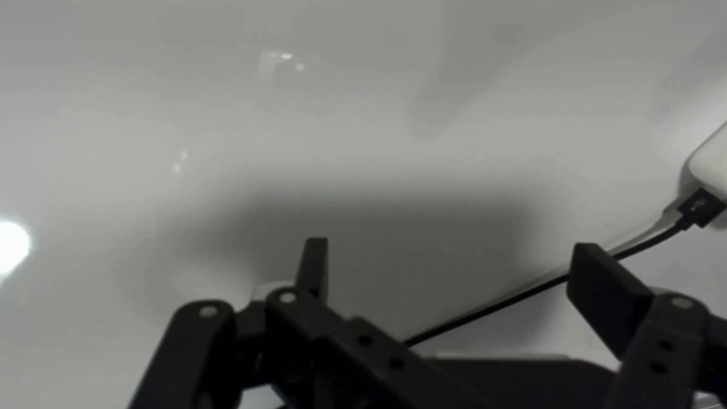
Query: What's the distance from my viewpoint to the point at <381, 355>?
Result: About 8.7 centimetres.
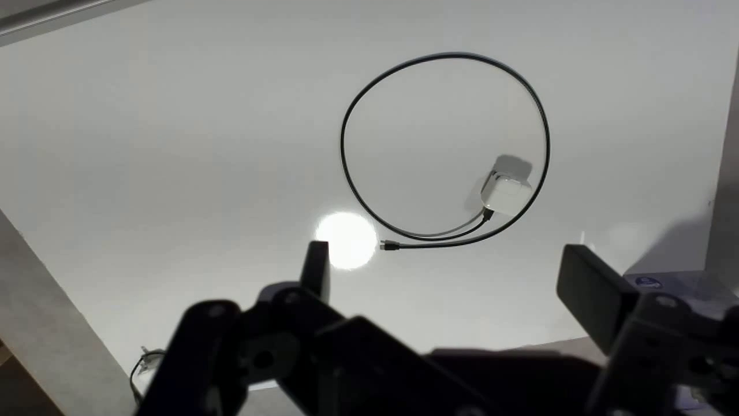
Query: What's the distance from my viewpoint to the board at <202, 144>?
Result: About 51.4 centimetres.
